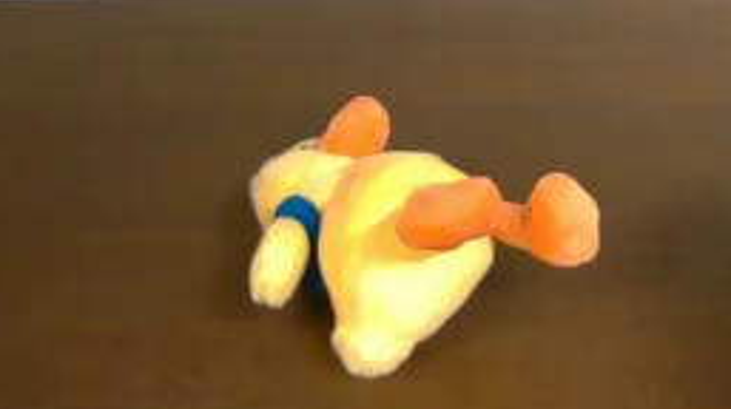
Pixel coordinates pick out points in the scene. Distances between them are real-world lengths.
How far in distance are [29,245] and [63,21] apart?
26.1cm

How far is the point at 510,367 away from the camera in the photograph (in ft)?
1.093

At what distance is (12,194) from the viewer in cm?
46.8

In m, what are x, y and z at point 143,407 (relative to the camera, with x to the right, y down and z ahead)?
(-0.078, 0.072, 0.340)

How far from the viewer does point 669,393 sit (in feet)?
1.028

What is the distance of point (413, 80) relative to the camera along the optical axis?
0.519m

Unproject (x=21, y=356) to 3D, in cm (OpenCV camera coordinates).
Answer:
(-13.1, 5.8, 37.2)

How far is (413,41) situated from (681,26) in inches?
6.37

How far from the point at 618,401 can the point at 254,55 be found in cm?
33.5

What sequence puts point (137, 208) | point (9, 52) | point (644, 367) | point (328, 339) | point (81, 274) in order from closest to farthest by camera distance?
point (644, 367) < point (328, 339) < point (81, 274) < point (137, 208) < point (9, 52)

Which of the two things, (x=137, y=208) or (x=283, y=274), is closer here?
(x=283, y=274)

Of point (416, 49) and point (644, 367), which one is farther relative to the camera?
point (416, 49)

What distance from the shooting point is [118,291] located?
39.7 cm

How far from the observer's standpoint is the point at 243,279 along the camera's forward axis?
15.44 inches

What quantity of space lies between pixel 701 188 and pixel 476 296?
0.400ft

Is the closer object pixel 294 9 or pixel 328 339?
pixel 328 339

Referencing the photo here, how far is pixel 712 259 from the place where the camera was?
14.36 inches

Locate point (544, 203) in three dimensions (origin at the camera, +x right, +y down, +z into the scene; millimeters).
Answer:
(62, -1, 314)

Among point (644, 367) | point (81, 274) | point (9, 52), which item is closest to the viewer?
point (644, 367)

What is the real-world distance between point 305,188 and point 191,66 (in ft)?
0.767

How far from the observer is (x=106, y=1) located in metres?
0.665

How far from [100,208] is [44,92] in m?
0.141

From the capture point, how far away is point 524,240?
323mm
